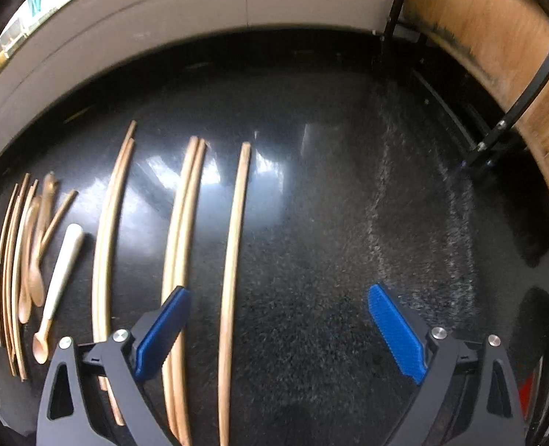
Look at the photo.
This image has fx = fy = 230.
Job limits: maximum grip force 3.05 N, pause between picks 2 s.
How far is point (x=166, y=229) to the counter at (x=334, y=223)? Give it in millimetres. No need to be exact. -> 117
What is the direct line distance between point (x=123, y=286) and point (x=225, y=231)? Give it in millimetres. No need to be exact. -> 86
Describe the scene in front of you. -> My two gripper fingers, with blue tips, are held open over a glossy black surface. Several thin, light wooden sticks lie on it, spread out from the middle to the left. At the far left there are more sticks, some spoon-like utensils and one with a white handle.
Guess how far point (x=225, y=231) is from the lens. Give it in millimetres. No need to be exact. -> 147
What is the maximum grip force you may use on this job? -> 3.05 N
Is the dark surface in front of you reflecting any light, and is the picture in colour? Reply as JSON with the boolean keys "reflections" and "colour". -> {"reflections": true, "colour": true}
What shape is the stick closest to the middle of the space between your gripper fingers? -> It is long, thin and straight, like a chopstick.
